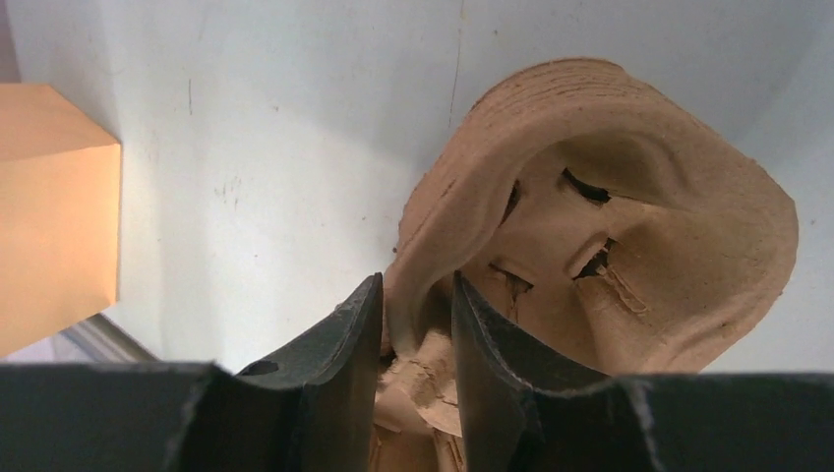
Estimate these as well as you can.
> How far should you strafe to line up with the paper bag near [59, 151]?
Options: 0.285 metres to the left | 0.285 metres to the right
0.285 metres to the left
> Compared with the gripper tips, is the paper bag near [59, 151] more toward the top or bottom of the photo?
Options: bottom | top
top
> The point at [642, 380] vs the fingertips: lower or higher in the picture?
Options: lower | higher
lower
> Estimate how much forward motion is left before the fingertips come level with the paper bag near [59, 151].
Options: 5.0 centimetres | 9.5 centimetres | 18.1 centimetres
18.1 centimetres
